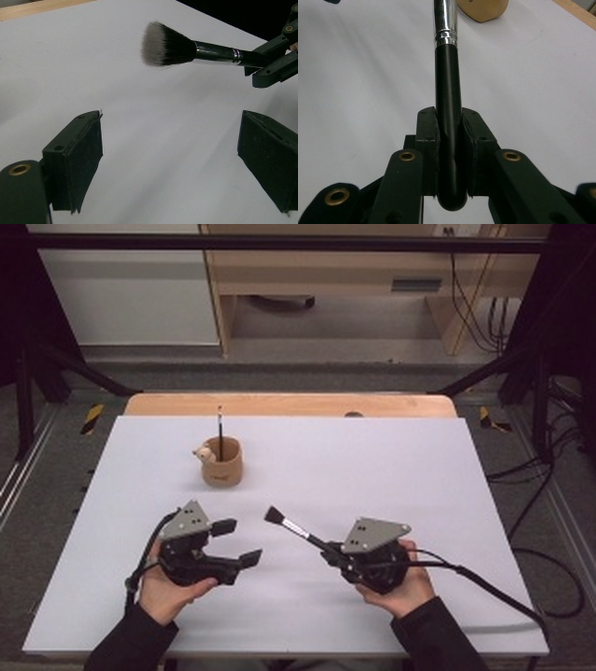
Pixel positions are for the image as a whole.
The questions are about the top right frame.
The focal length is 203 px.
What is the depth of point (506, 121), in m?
0.222
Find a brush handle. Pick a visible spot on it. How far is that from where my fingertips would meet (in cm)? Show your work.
Where the fingertips would meet: pixel (444, 123), depth: about 11.2 cm
Brush handle: pixel (448, 106), depth: about 8.3 cm
Forward = object depth - fingertip depth = 8.3 - 11.2 = -2.9 cm
Right of the fingertips: about -0.1 cm
Down from the fingertips: about -0.9 cm
Total distance = sqrt(forward^2 + right^2 + down^2) = sqrt((-2.9)^2 + (-0.1)^2 + (-0.9)^2) = 3.0 cm
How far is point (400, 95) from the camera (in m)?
0.225
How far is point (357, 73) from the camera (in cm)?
23.5
